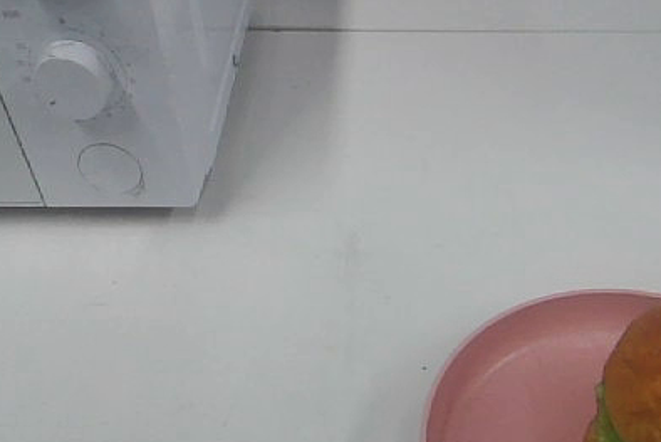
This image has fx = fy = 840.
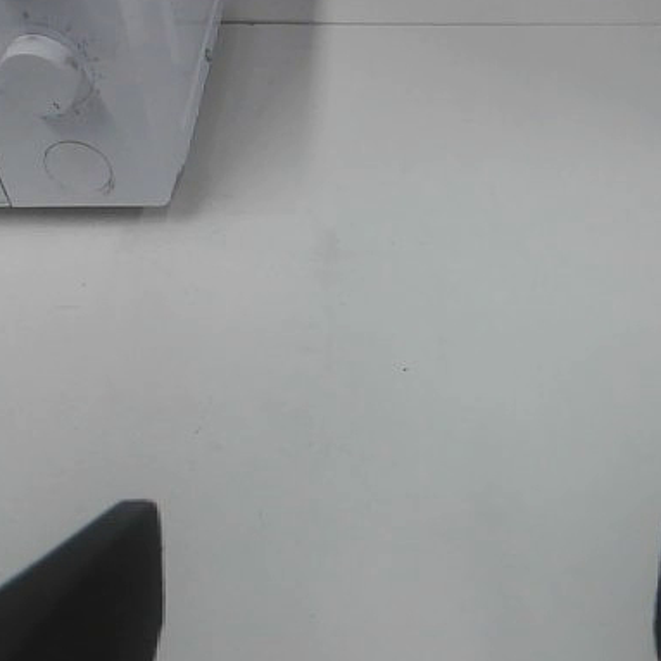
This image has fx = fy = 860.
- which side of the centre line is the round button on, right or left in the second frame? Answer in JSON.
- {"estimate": "left"}
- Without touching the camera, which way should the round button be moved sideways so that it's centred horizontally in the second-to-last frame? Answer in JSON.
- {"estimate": "right"}
